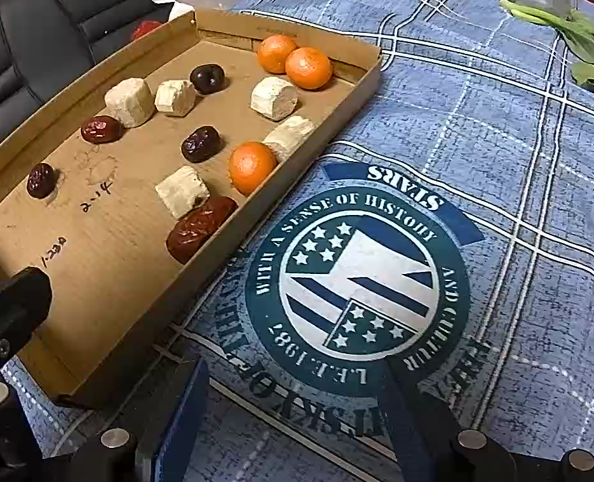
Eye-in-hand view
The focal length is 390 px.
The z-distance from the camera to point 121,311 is 19.6 cm.
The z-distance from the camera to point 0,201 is 24.8 cm.
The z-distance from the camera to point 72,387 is 16.1 cm.
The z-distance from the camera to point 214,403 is 16.7 cm.
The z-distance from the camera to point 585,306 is 17.6 cm.
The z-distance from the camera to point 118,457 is 6.2 cm.
